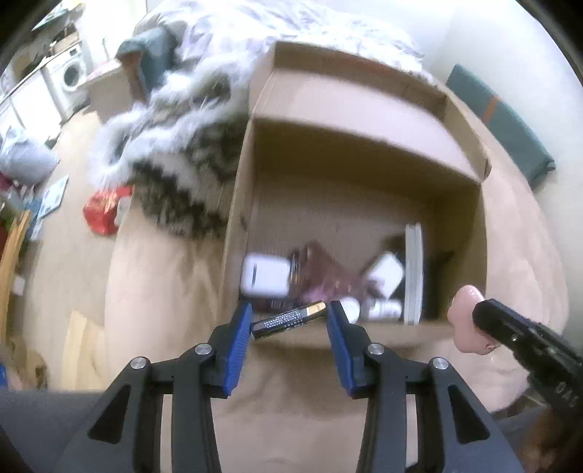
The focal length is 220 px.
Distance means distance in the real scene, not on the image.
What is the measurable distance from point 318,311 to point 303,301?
13.1 centimetres

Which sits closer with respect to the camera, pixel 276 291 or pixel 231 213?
pixel 231 213

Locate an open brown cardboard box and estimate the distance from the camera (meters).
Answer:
(364, 153), 0.209 meters

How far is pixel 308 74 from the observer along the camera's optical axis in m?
0.254

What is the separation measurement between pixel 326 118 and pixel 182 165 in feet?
0.551

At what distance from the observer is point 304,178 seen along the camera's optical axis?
282 millimetres

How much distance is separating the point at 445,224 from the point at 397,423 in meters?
0.312

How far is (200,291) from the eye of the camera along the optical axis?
248 mm

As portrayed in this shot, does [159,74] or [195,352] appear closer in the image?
[195,352]

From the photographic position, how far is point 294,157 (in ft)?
0.777

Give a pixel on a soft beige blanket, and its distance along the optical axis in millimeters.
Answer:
(153,291), 240 millimeters

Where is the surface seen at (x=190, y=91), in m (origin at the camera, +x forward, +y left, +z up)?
(0.226, 0.130, 0.207)

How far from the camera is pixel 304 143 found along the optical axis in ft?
0.678

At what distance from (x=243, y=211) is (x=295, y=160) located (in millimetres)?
89

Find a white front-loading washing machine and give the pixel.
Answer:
(71, 74)

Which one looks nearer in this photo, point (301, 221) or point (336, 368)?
point (336, 368)

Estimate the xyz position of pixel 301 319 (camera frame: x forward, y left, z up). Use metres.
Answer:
(0.115, -0.007, -0.038)

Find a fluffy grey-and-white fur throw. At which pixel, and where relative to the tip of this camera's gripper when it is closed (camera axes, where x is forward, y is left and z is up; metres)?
[171, 120], offset (0.112, 0.162, 0.209)

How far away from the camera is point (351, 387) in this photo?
67mm

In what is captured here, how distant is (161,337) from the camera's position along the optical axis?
21.7cm

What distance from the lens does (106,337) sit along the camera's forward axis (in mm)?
204
